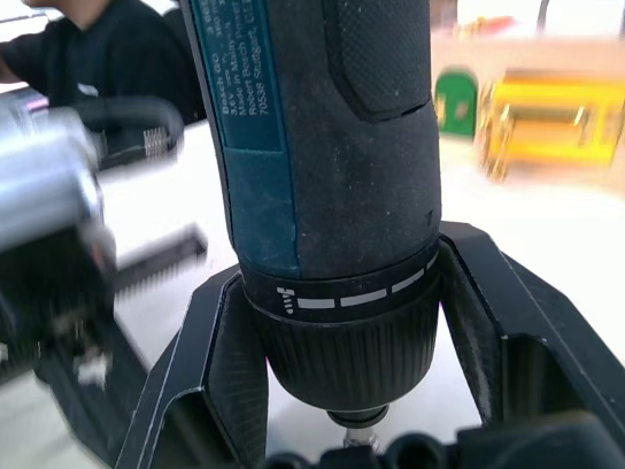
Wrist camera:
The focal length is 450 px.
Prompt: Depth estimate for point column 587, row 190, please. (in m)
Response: It's roughly 0.358 meters from the lens.

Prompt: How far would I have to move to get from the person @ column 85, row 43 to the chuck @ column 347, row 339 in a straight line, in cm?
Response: About 97.4 centimeters apart.

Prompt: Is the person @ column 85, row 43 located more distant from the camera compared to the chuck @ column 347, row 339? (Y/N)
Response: Y

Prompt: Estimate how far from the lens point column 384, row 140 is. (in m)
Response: 0.065 meters, roughly.

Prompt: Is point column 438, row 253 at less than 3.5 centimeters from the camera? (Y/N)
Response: N

